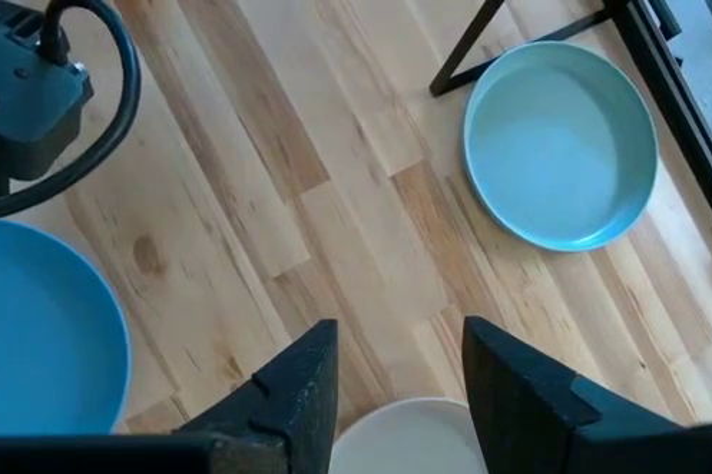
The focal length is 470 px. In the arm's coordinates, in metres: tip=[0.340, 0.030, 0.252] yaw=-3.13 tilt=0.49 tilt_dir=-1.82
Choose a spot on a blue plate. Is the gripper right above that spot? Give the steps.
Blue plate: pixel (559, 136)
Going straight down, the gripper lands at: (328, 319)
Gap right in the image: about 0.208 m
Gap up in the image: about 0.165 m
Image right, in the arm's axes = (cos(yaw), sin(yaw)) = (cos(-3.13), sin(-3.13)) = (-1.000, -0.012)
Image up, in the arm's axes = (-sin(yaw), cos(yaw)) = (0.012, -1.000)
Move = gap right * image right + gap up * image up = 0.208 * (-1.000, -0.012) + 0.165 * (0.012, -1.000) = (-0.206, -0.167) m
Goal = tip + move = (0.340, 0.030) + (-0.206, -0.167) = (0.134, -0.137) m
Distance to move = sqrt((-0.206)^2 + (-0.167)^2) = 0.265 m
Lined up (within 0.02 m)? 0.265 >= 0.02, so no
